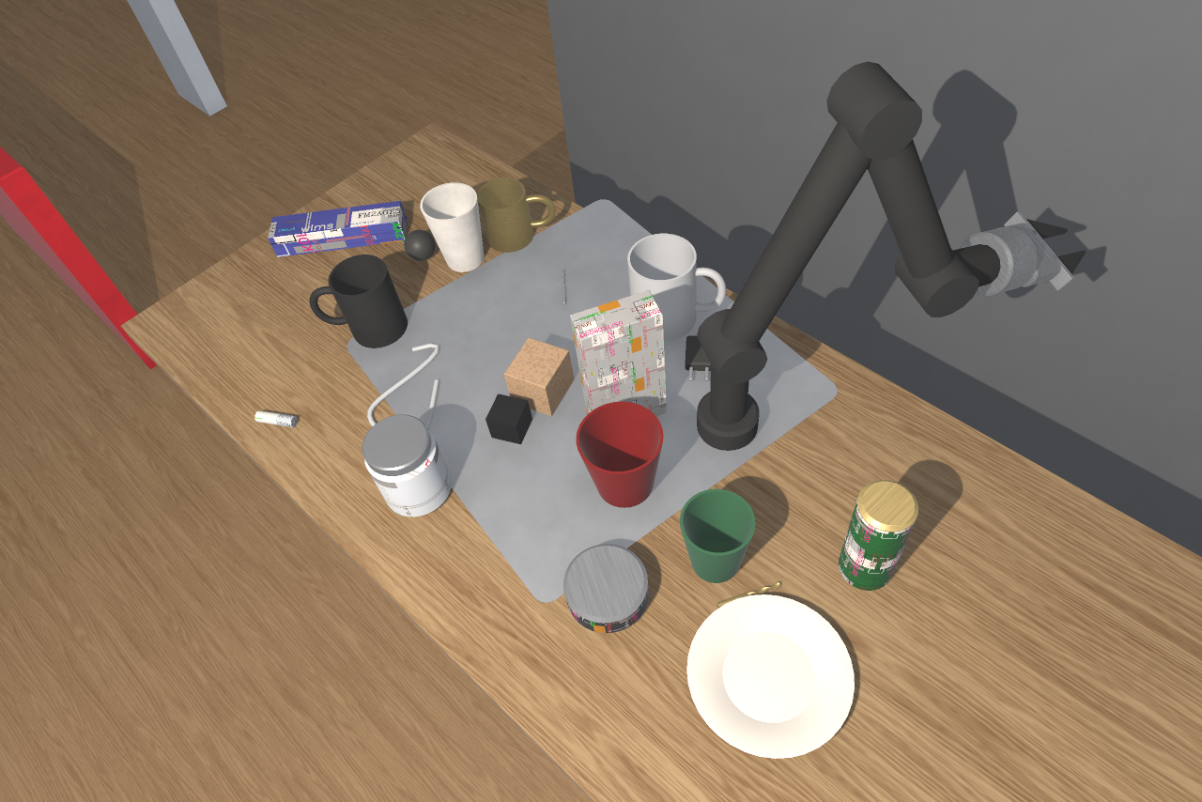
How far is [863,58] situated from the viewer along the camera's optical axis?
109.5 centimetres

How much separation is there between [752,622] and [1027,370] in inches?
26.43

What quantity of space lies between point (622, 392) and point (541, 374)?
0.10m

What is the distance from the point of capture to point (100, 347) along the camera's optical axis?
2.37 metres

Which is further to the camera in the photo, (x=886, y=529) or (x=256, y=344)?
(x=256, y=344)

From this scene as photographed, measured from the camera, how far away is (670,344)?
42.02 inches

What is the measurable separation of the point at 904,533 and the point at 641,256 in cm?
47.1

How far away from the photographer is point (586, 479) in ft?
3.15

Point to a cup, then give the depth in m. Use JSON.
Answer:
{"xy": [621, 450], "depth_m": 0.955}

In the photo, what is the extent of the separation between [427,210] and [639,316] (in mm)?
412

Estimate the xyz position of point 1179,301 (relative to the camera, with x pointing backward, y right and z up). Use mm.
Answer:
(-1005, 685, 117)

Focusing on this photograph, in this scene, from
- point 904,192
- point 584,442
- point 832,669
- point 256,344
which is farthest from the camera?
point 256,344

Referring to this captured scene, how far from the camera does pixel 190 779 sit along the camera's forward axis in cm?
165.1

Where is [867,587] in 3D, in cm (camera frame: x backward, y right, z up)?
(-84.3, 26.4, -18.5)

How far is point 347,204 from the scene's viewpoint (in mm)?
1288

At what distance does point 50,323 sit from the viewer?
8.041 ft

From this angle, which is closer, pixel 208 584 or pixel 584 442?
pixel 584 442

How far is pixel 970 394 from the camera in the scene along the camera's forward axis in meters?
1.35
